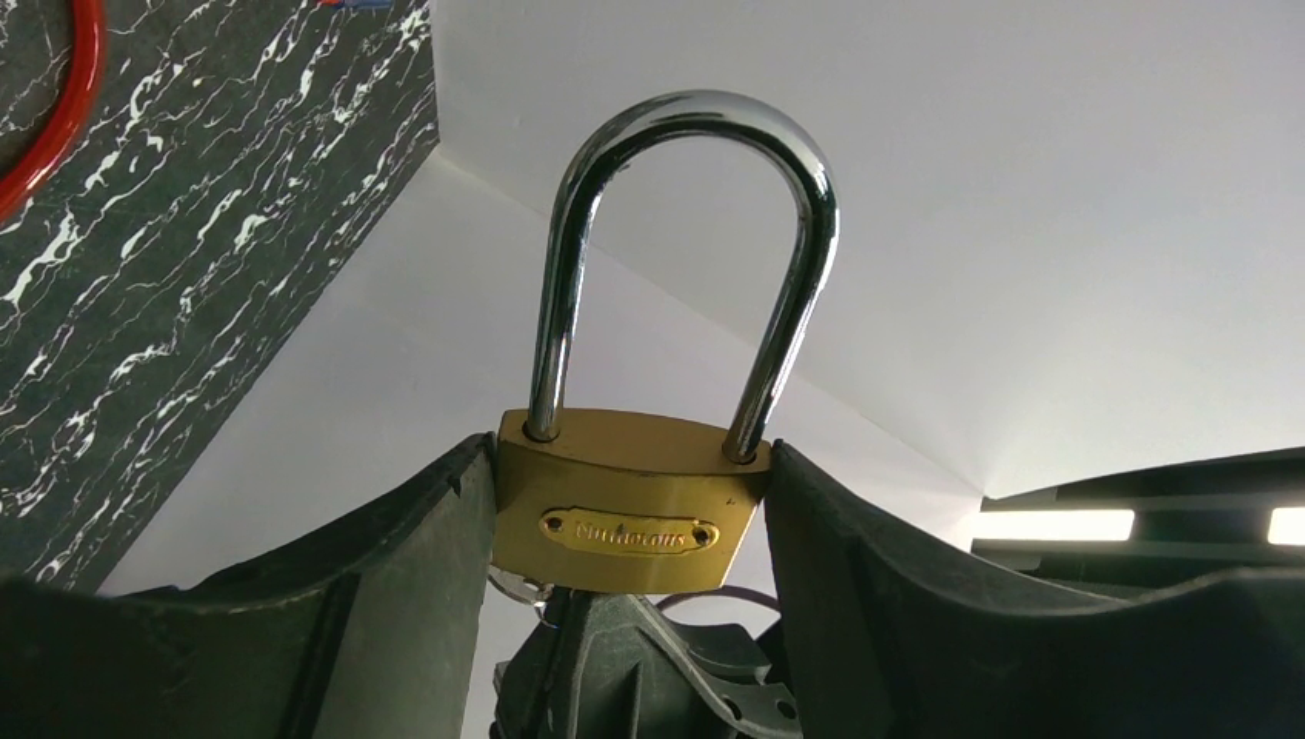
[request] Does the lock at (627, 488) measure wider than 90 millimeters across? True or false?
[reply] False.
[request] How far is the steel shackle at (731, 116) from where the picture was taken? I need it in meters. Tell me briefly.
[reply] In this image, the depth of the steel shackle at (731, 116) is roughly 0.098 meters.
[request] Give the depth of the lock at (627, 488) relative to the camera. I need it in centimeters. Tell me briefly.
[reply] Along the camera's viewing axis, the lock at (627, 488) is 13.2 centimeters out.
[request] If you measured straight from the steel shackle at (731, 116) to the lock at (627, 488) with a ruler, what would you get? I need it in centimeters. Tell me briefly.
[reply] The estimated distance from the lock at (627, 488) to the steel shackle at (731, 116) is 7.1 centimeters.
